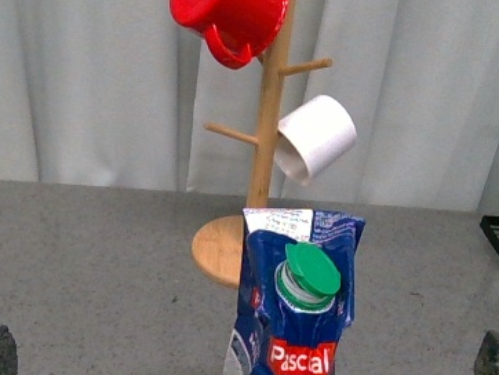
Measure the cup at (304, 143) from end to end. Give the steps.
Actual size ≈ 8.4 cm
Opposite edges: (279, 165), (345, 109)
Size in pixels = sqrt((345 - 279)^2 + (165 - 109)^2) = 87 px
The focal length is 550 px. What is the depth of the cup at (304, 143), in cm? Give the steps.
Depth = focal length * actual size / size in pixels = 550 * 8.4 / 87 = 53.1 cm
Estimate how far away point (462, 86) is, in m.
0.640
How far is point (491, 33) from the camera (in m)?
0.605
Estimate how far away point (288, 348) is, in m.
0.265
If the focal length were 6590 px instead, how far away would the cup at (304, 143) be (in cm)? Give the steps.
Depth = focal length * actual size / size in pixels = 6590 * 8.4 / 87 = 636.3 cm
